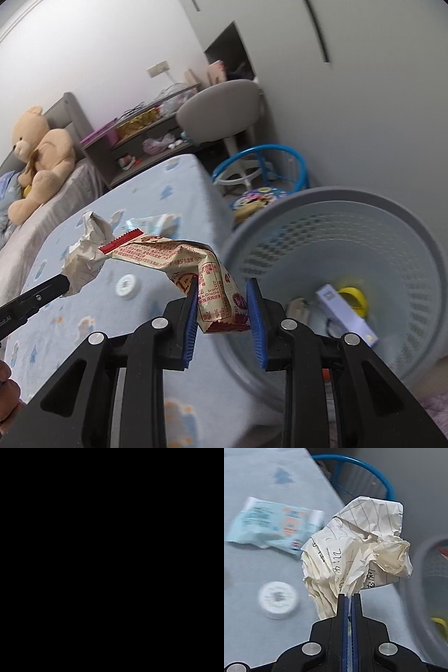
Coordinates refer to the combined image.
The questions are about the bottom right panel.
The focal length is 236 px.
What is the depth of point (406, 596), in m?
0.261
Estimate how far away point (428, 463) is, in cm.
62.1
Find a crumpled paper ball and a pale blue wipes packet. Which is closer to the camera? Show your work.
Crumpled paper ball: pixel (359, 556), depth ≈ 13.9 cm
Pale blue wipes packet: pixel (275, 526), depth ≈ 26.7 cm
Comparison: 13.9 < 26.7
Answer: crumpled paper ball
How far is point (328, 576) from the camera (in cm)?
13.1
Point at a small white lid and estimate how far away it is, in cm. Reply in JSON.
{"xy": [280, 600], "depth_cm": 22.2}
